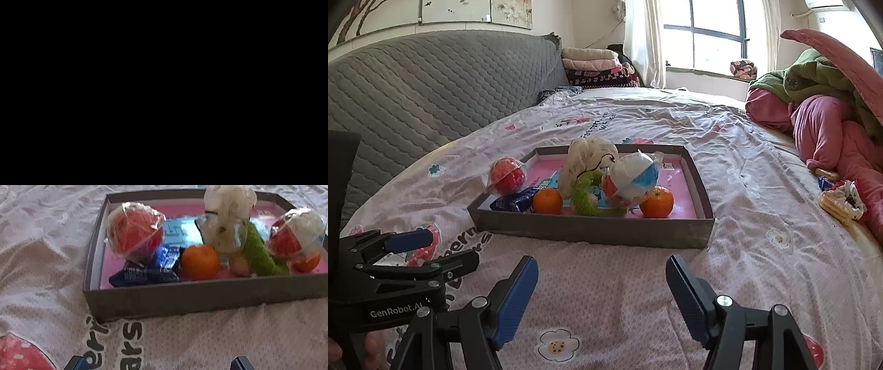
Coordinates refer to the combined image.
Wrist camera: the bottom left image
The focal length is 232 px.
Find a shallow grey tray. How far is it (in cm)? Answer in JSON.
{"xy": [217, 296], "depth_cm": 19.6}
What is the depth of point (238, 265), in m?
0.219
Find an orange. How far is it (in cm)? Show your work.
Position in the image: (199, 262)
Edge pixels: (182, 262), (220, 262)
Size in the image = 220 - 182 = 38 px
Physical size: about 3.8 cm
Distance = focal length * physical size / size in the image = 232 * 3.8 / 38 = 23.2 cm
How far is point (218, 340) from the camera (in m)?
0.183
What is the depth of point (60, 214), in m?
0.329
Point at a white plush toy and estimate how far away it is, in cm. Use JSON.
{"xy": [227, 211], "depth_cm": 21.5}
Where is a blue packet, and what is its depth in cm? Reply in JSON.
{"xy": [145, 271], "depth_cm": 20.2}
